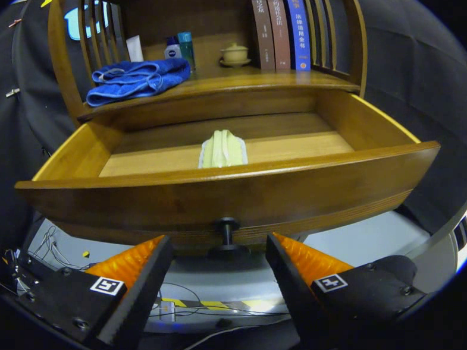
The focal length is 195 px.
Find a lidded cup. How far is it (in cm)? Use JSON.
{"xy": [234, 54], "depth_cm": 44.3}
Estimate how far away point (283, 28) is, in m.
0.331
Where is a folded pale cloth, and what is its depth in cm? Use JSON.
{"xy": [223, 149], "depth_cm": 27.8}
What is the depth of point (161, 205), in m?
0.134
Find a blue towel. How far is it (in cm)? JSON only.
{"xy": [136, 81], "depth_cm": 29.5}
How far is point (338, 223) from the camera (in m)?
0.164
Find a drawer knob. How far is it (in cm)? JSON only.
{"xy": [227, 235], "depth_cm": 13.9}
